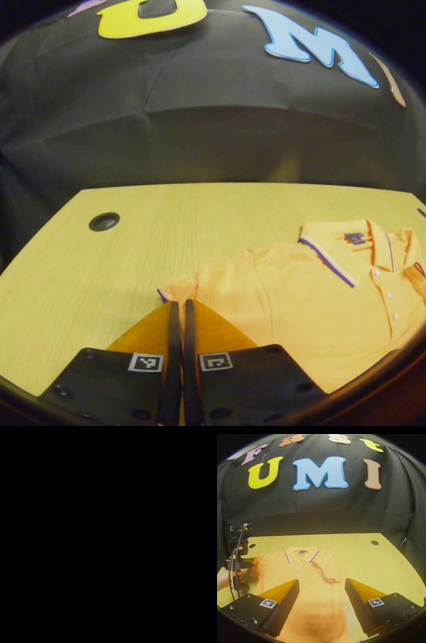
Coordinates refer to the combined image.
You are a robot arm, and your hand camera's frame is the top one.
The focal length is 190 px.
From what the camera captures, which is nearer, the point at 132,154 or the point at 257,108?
the point at 257,108

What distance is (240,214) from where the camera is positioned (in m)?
0.291

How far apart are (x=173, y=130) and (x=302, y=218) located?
31.1cm

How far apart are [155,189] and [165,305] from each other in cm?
29.7

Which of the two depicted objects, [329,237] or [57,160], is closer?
[329,237]

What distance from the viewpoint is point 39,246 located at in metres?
0.207

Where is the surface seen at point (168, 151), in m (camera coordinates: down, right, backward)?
(-0.151, -0.092, -0.380)

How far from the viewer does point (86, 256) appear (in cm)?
20.3

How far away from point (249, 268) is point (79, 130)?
49.2 cm

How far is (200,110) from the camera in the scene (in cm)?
33.4

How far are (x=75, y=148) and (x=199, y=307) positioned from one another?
1.619 ft

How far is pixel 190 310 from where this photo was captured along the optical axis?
11.7 centimetres

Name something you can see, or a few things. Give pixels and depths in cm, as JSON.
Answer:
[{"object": "sleeve", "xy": [183, 289], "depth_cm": 15.6}, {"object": "wooden worktop", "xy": [133, 248], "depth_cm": 22.3}]

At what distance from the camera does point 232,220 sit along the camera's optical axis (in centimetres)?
28.0

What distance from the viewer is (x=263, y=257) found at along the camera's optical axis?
0.207 metres

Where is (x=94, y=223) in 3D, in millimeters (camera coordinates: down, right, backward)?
(19, -196, -269)

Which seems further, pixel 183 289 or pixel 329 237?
pixel 329 237

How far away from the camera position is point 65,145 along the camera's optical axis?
355mm
